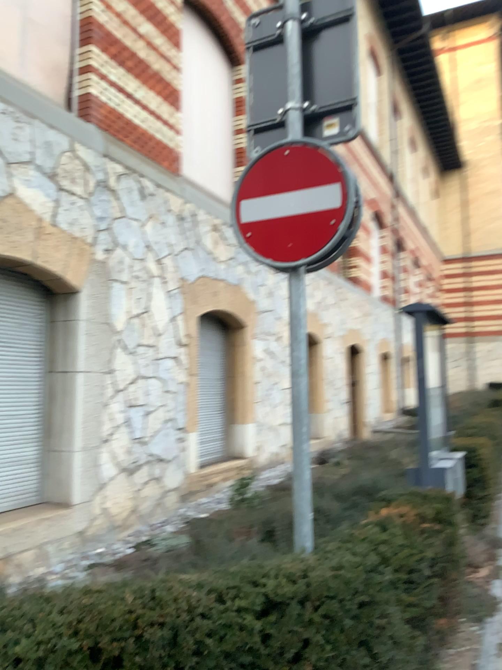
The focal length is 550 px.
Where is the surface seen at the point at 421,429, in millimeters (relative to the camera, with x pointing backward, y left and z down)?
(-4000, -1238, 734)

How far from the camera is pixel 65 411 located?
4.70 meters

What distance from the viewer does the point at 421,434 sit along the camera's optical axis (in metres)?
4.01

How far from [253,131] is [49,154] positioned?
2588 millimetres

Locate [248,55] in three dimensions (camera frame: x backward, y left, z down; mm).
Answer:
(-2768, 7, -1364)

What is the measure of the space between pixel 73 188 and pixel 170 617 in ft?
13.0

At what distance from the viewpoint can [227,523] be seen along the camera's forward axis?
4371mm

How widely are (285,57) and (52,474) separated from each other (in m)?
3.75

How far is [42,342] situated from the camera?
15.7ft

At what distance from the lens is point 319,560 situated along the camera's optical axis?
2121mm

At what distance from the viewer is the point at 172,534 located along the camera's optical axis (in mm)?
4277

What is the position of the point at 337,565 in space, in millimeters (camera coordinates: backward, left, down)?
(-2098, -332, 901)

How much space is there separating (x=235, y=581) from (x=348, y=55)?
221 centimetres

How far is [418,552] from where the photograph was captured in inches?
103

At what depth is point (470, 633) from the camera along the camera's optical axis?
3230 mm

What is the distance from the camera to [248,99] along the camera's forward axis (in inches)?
109

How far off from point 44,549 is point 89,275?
2.24 m

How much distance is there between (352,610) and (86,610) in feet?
3.10
